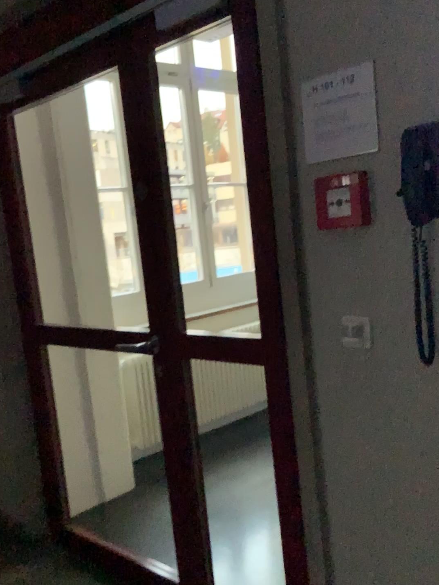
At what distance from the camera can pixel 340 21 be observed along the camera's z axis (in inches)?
64.1

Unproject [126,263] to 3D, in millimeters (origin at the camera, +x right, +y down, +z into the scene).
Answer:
(-655, -202, 4582)

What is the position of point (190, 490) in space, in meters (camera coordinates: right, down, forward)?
(-0.10, 0.70, 2.30)

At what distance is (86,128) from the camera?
3.71 m

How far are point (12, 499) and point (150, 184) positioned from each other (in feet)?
6.59

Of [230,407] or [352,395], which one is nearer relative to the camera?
[352,395]

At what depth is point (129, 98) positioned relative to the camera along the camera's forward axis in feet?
7.57

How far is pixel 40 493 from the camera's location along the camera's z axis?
10.5ft

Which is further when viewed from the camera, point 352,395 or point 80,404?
point 80,404

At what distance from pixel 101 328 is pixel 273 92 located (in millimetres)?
2165

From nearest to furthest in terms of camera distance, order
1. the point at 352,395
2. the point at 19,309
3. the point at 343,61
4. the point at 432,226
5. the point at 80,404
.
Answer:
the point at 432,226 → the point at 343,61 → the point at 352,395 → the point at 19,309 → the point at 80,404

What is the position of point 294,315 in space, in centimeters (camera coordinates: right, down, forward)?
(21, 7, 182)

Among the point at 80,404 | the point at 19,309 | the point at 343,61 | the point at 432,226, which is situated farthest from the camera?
the point at 80,404

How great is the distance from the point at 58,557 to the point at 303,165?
2221mm

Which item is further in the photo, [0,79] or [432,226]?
[0,79]

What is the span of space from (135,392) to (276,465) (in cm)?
217

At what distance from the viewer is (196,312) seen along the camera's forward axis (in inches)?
183

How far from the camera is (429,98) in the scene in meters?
1.50

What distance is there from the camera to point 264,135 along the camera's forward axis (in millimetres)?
1894

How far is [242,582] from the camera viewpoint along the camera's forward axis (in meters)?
2.58

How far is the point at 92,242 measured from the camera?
3.61 meters

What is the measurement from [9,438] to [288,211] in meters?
2.19

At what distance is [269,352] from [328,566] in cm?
66
